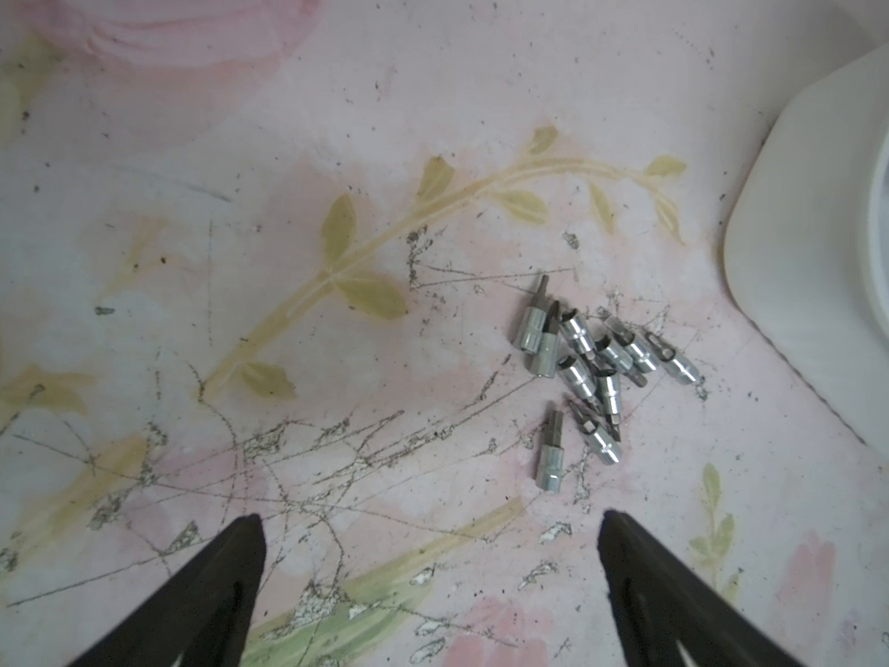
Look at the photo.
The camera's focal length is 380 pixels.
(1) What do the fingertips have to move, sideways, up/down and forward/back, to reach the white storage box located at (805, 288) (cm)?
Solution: right 16.7 / up 2.6 / forward 9.4
